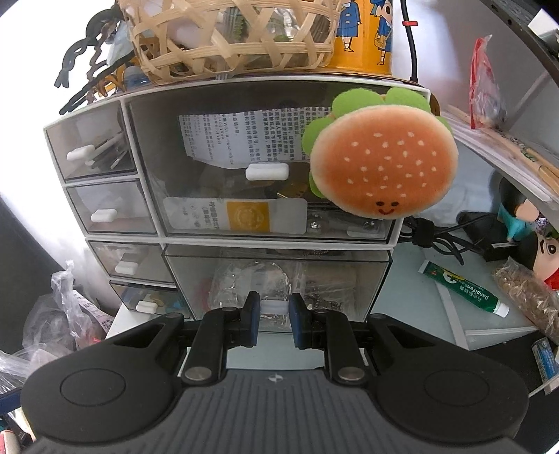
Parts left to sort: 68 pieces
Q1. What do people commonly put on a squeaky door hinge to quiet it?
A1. A little oil

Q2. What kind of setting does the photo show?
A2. It shows a cluttered indoor storage area with a small drawer unit on a pale surface.

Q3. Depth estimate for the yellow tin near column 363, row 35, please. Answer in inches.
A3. approx. 5.0 inches

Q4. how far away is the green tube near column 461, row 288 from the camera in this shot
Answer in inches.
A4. approx. 8.5 inches

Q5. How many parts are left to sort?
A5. There are 68 pieces left to sort.

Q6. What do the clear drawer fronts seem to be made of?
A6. They seem to be made of see-through plastic.

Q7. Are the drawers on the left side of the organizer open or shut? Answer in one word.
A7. Shut

